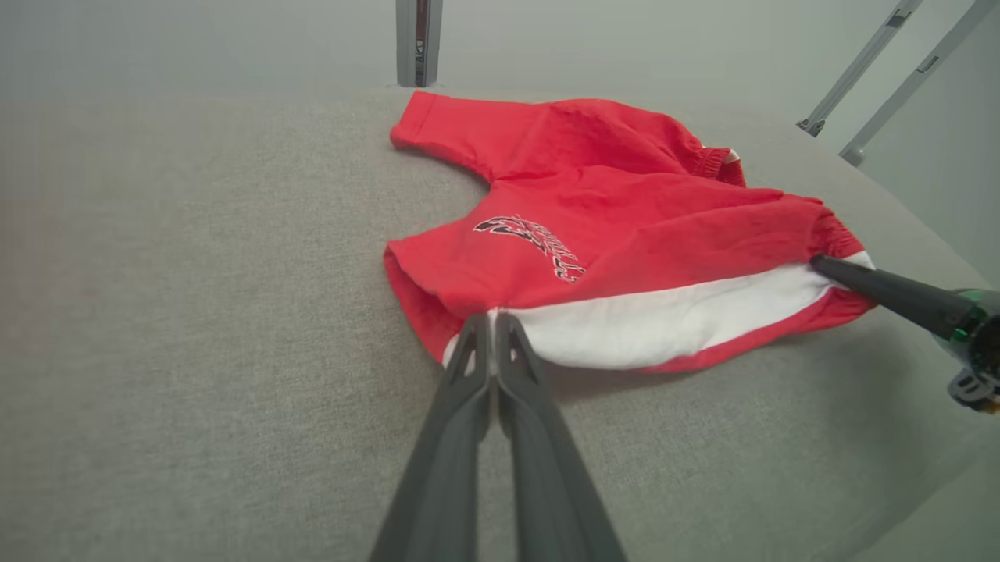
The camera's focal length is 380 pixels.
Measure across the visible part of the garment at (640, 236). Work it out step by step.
True span ≈ 27.2 cm
Edge pixels: (440, 226), (863, 248)
Apparent span = √((863 - 440)² + (248 - 226)²) = 424 px
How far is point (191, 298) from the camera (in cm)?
19.2
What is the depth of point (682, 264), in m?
0.221
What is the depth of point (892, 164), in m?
0.777
